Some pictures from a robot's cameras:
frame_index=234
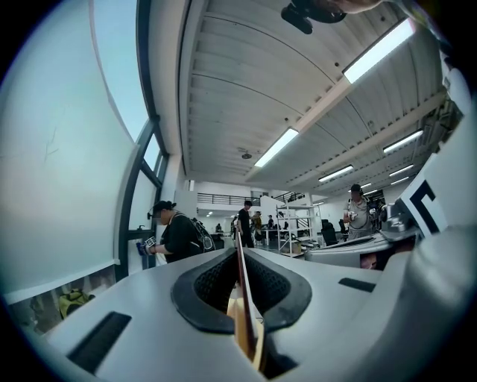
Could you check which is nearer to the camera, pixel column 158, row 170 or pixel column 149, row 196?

pixel column 149, row 196

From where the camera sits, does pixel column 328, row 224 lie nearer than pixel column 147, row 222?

no

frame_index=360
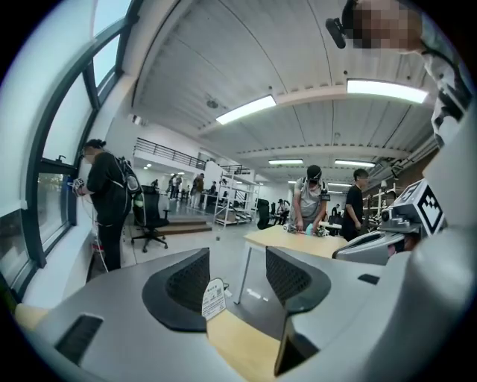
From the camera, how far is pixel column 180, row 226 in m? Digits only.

2.56

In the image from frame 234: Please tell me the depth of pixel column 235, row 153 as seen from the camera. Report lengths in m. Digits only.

2.61

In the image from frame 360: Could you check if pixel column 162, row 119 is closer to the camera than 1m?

no

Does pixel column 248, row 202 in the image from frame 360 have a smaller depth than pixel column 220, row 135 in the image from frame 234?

no

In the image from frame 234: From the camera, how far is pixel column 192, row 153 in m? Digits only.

2.50

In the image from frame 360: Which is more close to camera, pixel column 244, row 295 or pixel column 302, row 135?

pixel column 244, row 295

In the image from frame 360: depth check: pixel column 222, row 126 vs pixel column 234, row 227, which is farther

pixel column 234, row 227

